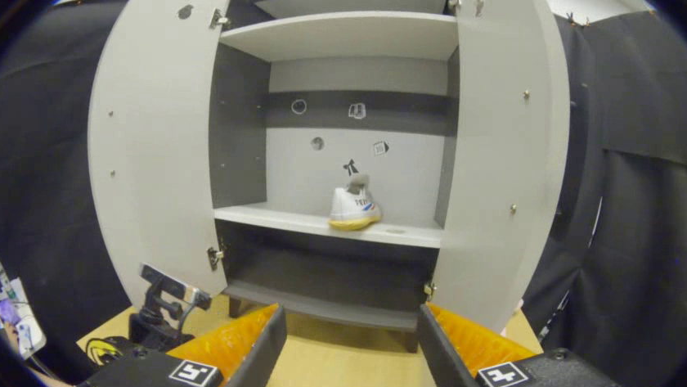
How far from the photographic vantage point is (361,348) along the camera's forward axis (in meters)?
0.50

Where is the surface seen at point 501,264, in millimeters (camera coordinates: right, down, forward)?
(132, 65, 180)

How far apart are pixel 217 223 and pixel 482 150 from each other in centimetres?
52.1

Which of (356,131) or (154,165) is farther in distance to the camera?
(356,131)

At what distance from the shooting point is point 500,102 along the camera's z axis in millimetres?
205

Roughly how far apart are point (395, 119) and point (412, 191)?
0.22m

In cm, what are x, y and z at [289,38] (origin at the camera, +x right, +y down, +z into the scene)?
(-12.3, -39.7, 47.7)

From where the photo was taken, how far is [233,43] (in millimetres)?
470

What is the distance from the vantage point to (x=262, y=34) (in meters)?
0.44

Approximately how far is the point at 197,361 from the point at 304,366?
1.638 feet

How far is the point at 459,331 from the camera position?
0.10 meters

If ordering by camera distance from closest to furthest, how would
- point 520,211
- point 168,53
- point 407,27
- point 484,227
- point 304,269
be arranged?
point 520,211 < point 484,227 < point 168,53 < point 407,27 < point 304,269

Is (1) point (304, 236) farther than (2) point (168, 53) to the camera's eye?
Yes

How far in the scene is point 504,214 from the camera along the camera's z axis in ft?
0.63

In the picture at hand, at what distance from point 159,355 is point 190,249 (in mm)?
437

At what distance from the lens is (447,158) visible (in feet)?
1.84

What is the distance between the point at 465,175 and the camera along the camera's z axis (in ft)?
1.04

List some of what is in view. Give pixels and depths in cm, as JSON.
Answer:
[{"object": "shoe cabinet", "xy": [349, 34], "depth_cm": 46.2}]
